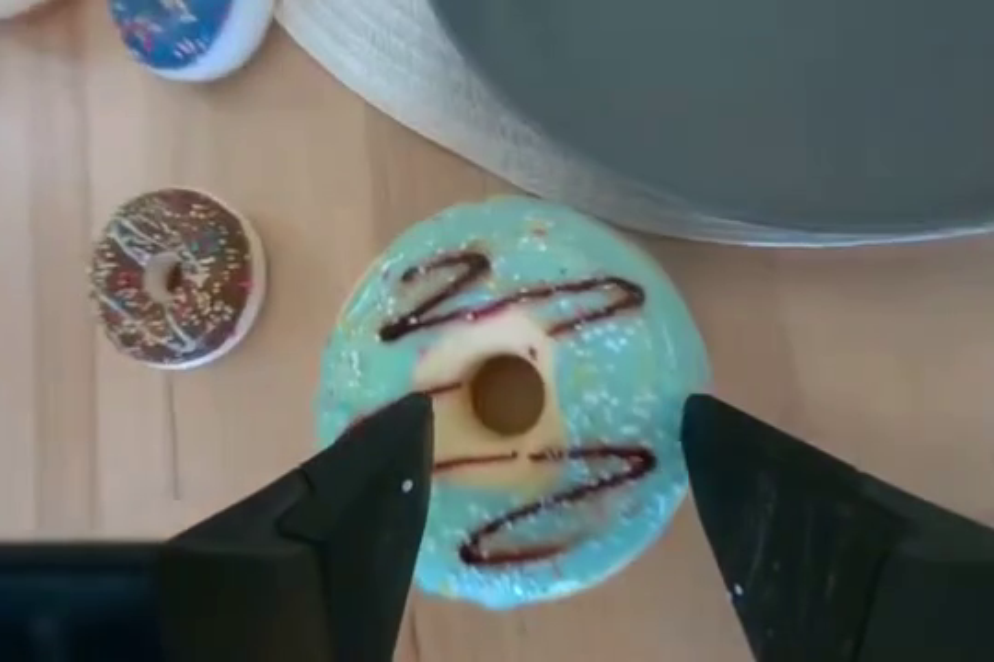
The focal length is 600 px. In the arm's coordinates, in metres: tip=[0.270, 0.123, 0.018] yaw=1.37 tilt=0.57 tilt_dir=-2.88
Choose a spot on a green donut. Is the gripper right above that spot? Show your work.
Green donut: pixel (510, 390)
Where the gripper would land: (567, 430)
Offset right in the picture ≈ -0.012 m
Offset up in the picture ≈ 0.007 m
Picture right, in the arm's axes = (cos(yaw), sin(yaw)) = (cos(1.37), sin(1.37)) = (0.199, 0.980)
Picture up, in the arm's axes = (-sin(yaw), cos(yaw)) = (-0.980, 0.199)
Move = offset right * picture right + offset up * picture up = -0.012 * (0.199, 0.980) + 0.007 * (-0.980, 0.199) = (-0.009, -0.010) m
Target = tip + move = (0.270, 0.123) + (-0.009, -0.010) = (0.261, 0.113) m
Length of the move = sqrt((-0.009)^2 + (-0.010)^2) = 0.013 m
Lined up (within 0.02 m)? 0.013 < 0.02, so yes
